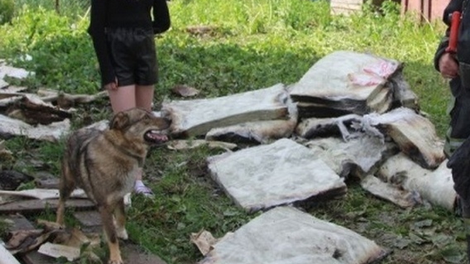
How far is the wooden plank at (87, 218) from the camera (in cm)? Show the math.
Edges: (75, 218), (100, 216)
True span ≈ 15.9 cm
Span in pixels = √((100 − 75)² + (218 − 216)²) = 25 px
Focal length ≈ 790 px
Depth = focal length × true span ÷ span in pixels = 790 × 15.9 ÷ 25 = 502.4 cm
